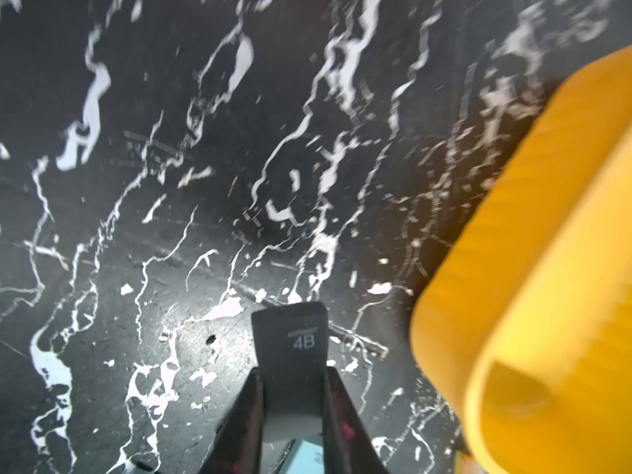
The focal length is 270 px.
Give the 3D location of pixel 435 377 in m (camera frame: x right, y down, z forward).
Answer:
(0.063, 0.071, 0.150)

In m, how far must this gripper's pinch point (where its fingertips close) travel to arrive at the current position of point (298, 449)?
0.111

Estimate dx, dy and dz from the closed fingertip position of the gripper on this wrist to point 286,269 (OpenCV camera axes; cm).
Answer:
(-1.0, -3.1, 6.5)

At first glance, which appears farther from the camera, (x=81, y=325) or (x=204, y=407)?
(x=204, y=407)

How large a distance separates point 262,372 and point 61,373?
0.138m

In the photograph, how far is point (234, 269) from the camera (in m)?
0.153

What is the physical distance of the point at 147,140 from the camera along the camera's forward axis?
0.131 meters

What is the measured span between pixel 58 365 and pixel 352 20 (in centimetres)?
24.4

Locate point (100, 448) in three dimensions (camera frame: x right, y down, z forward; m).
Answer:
(-0.130, 0.119, 0.151)

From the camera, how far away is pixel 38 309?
13.1cm

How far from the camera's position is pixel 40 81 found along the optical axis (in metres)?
0.115

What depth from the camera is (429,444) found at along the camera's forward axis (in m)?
0.209

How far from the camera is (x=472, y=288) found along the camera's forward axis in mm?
140

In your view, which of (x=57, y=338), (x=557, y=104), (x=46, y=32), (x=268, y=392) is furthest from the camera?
(x=557, y=104)

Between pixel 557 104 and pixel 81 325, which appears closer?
pixel 81 325

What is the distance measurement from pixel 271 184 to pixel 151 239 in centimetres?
7.2

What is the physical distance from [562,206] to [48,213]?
242 millimetres

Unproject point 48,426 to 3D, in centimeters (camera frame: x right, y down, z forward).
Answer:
(-15.4, 10.2, 14.2)

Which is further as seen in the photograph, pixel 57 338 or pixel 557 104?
pixel 557 104

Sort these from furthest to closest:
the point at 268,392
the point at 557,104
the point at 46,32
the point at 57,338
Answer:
the point at 557,104 → the point at 57,338 → the point at 46,32 → the point at 268,392

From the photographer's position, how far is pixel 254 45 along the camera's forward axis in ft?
0.447

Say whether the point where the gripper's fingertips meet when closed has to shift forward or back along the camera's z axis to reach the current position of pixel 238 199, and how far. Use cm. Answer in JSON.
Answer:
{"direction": "forward", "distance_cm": 5.1}

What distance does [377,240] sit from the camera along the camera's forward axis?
17.2 cm

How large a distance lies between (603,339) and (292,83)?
0.263m

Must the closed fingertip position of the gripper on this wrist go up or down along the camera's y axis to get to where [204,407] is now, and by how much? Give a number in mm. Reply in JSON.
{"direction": "down", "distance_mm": 51}

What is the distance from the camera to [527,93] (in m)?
0.180

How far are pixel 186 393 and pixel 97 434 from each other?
55 millimetres
